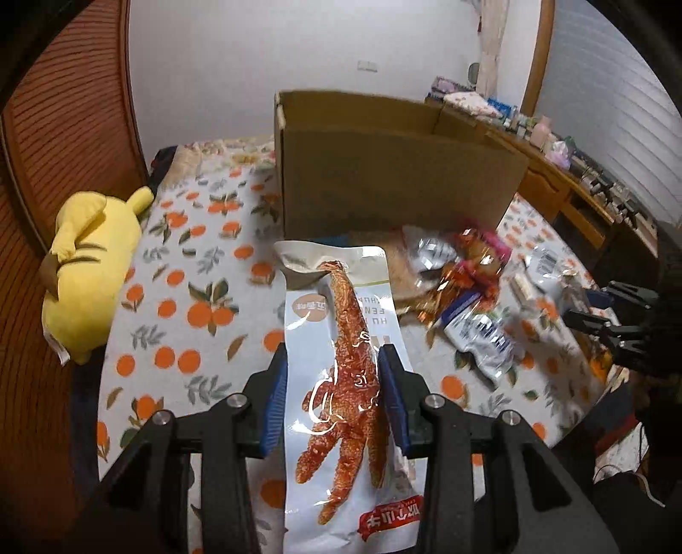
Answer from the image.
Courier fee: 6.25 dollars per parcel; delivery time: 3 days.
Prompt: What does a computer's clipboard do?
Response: It temporarily holds copied or cut data so that it can be pasted elsewhere.

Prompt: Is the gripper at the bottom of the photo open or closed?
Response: Partly open, around a packet

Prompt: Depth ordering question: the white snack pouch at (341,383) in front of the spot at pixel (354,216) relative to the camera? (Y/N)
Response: Y

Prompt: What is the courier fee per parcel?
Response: The courier fee is 6.25 dollars per parcel.

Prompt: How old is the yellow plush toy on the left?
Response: Can't tell from the photo

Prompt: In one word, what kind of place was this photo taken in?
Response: Bedroom

